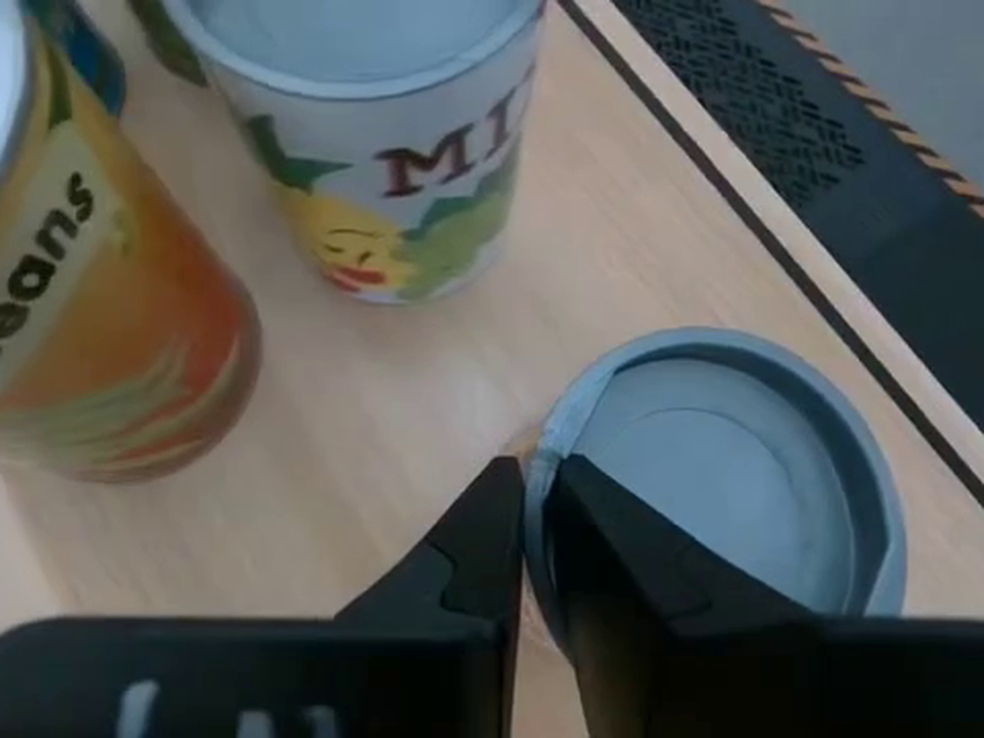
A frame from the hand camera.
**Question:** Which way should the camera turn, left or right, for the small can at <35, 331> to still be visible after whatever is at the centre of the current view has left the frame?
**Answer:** left

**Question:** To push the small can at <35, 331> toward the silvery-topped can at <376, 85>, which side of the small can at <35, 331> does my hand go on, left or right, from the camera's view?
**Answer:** left

